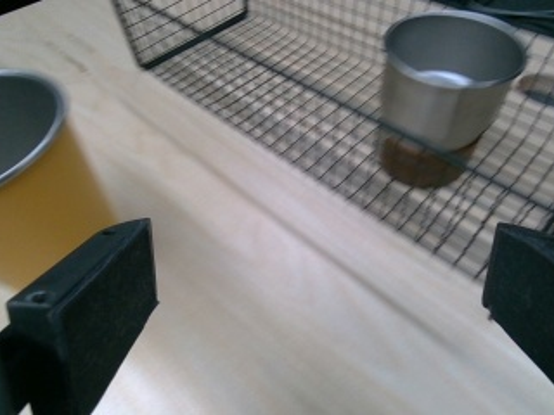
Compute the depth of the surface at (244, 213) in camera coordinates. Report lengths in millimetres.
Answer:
Approximately 257 millimetres.
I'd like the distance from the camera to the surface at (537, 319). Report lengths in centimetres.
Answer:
Looks like 7.5 centimetres.
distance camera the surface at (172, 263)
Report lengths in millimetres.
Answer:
Roughly 237 millimetres.
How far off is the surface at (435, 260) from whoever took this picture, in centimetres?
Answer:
22.5 centimetres, roughly.
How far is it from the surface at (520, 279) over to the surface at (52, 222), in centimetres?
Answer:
Approximately 16.9 centimetres.
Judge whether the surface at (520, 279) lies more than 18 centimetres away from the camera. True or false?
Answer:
False
